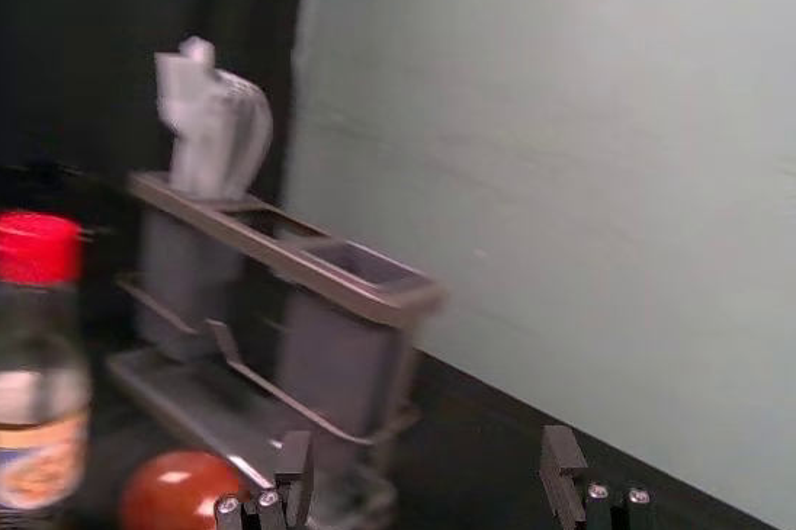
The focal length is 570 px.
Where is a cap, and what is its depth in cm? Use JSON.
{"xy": [32, 249], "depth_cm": 23.4}
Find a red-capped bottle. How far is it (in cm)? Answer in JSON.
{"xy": [29, 388], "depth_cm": 25.2}
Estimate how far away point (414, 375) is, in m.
0.548
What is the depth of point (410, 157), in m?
0.942
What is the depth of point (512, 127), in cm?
84.3
